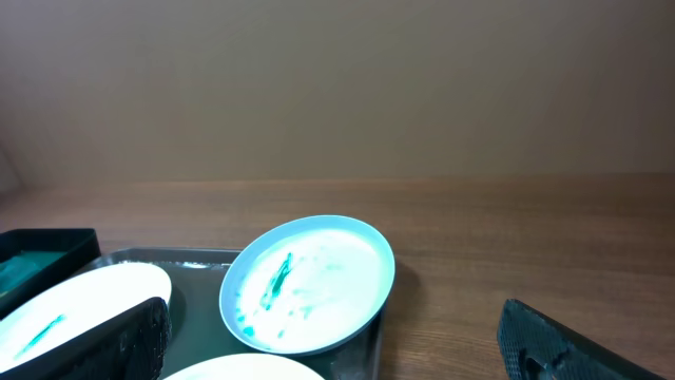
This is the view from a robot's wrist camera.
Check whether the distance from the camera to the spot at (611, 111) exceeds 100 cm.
No.
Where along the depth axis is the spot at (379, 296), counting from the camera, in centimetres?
32.7 cm.
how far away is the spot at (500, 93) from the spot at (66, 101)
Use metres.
0.839 m.
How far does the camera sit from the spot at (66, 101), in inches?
28.1 in.
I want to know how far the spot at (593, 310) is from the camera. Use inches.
12.1 in.
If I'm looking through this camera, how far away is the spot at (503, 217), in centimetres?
46.1 cm.
